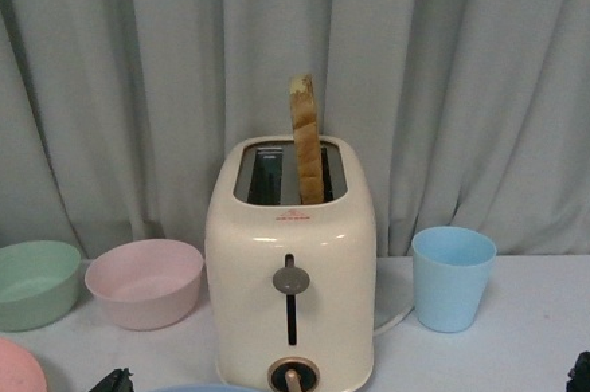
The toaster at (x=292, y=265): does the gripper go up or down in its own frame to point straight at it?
down
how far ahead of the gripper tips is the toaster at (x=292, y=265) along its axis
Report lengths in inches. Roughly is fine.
about 9 inches
